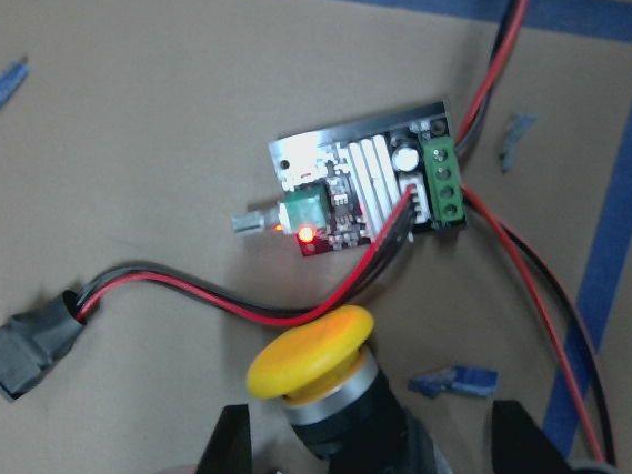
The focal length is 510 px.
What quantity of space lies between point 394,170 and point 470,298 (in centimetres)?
4.6

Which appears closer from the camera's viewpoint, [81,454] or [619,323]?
[619,323]

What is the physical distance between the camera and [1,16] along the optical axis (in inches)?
6.18

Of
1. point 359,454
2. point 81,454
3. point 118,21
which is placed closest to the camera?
point 359,454

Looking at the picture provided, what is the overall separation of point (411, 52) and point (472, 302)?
0.244ft

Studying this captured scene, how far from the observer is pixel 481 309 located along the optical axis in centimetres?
15.2

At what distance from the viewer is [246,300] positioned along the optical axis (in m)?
0.161

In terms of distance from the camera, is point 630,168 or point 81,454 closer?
point 630,168

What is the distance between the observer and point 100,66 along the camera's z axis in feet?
0.510

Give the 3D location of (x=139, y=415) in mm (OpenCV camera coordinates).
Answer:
(-60, 61, 176)

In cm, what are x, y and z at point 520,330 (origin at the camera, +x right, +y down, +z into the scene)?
(6.1, 2.8, 15.2)

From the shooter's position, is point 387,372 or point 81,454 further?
point 81,454

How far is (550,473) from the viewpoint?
108mm

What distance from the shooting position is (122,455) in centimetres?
18.0

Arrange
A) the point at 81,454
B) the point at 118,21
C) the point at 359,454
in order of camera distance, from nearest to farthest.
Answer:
the point at 359,454, the point at 118,21, the point at 81,454

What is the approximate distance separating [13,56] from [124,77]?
1.43 inches

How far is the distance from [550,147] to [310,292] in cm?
8.1

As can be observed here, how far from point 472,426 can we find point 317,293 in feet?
0.210

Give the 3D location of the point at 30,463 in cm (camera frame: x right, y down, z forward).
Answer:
(-10.3, 8.1, 18.7)

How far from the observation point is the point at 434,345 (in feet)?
0.514

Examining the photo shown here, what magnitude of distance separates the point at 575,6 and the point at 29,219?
6.85 inches

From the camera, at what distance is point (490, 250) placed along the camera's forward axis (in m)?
0.149

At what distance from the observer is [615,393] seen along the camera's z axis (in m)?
0.151
